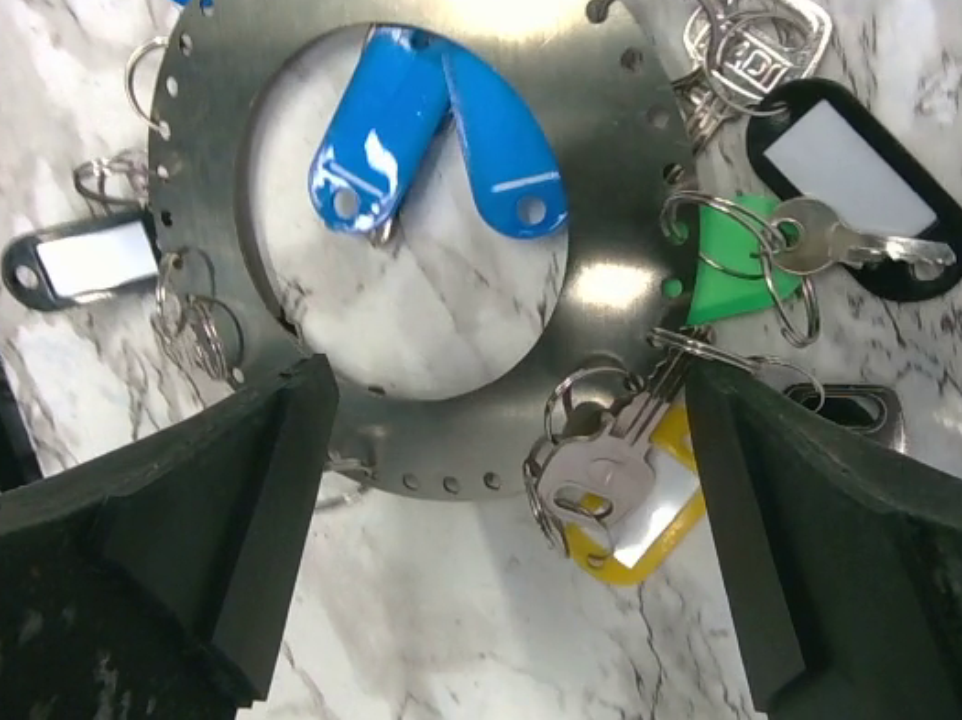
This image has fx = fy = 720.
Operator: With a horizontal ruler's zero at the left edge of the photo, which has the smaller reading, the blue-tagged key at (393, 107) or the green tag at (722, 297)?
Robot: The blue-tagged key
Operator: If the left half of the photo were blacked out, could you still see the green tag at (722, 297)?
Robot: Yes
